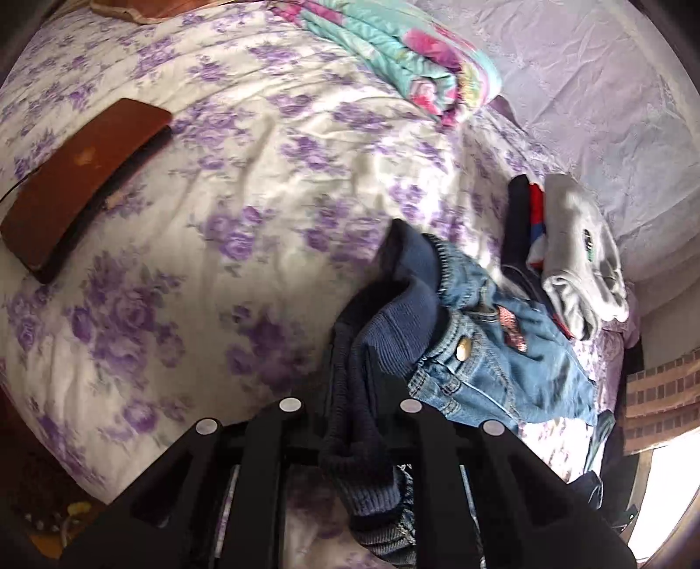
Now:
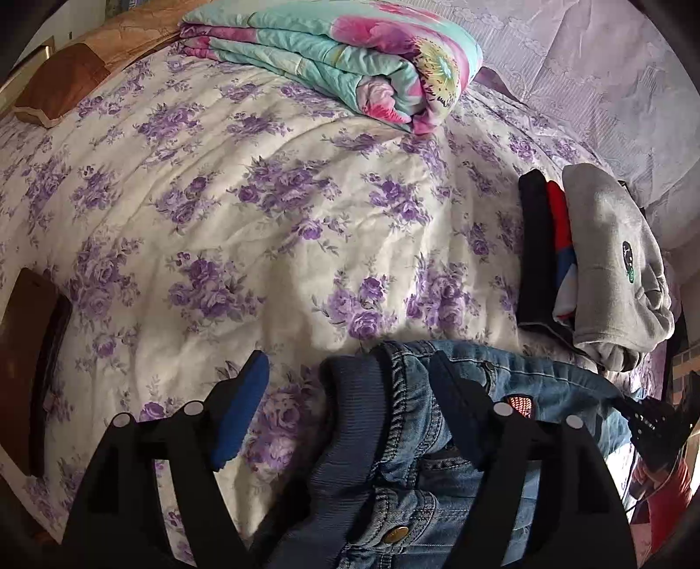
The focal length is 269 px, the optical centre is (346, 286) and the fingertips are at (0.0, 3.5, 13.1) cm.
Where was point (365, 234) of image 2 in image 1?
[413, 162]
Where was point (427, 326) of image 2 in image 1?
[442, 233]
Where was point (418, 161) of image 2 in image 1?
[445, 139]
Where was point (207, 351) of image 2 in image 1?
[307, 186]
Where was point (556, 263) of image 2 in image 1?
[530, 232]
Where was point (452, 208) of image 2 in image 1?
[460, 176]
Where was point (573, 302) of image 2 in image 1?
[542, 254]
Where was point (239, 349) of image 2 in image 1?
[332, 191]
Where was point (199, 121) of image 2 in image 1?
[299, 63]
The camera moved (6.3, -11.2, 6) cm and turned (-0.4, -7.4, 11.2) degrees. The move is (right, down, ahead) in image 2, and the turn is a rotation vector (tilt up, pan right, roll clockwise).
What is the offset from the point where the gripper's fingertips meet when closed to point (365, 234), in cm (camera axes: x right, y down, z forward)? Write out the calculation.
In image 1: (413, 162)
Lens distortion: too large to triangulate
Estimated depth ≈ 19.5 cm
Right of the camera = (x - centre x) * depth / focal length = (365 - 346) * 19.5 / 269 = 1.4 cm
Down from the camera = (y - centre y) * depth / focal length = (234 - 286) * 19.5 / 269 = -3.8 cm
From the fingertips = (right, down, depth) - fingertips = (1.4, -3.8, 19.5) - (0.0, 3.5, 13.1) = (1.4, -7.3, 6.4) cm
Between the fingers? no
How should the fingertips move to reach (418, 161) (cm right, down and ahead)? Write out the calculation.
In image 1: (445, 139)
Lens distortion: too large to triangulate
Estimated depth ≈ 24.6 cm
Right of the camera ≈ 7.4 cm
Down from the camera ≈ -12.7 cm
From the fingertips = (right, down, depth) - fingertips = (7.4, -12.7, 24.6) - (0.0, 3.5, 13.1) = (7.4, -16.2, 11.5) cm
Between the fingers? no
